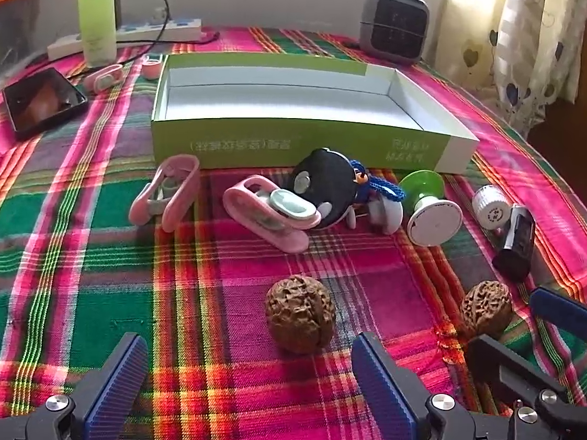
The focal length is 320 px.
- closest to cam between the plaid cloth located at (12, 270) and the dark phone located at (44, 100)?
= plaid cloth
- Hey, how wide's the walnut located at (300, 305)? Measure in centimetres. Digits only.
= 2.5
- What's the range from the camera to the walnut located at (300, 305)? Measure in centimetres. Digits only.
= 11.2
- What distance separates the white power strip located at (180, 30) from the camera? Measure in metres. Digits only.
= 0.395
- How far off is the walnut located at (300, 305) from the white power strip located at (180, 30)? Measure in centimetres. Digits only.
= 47.0
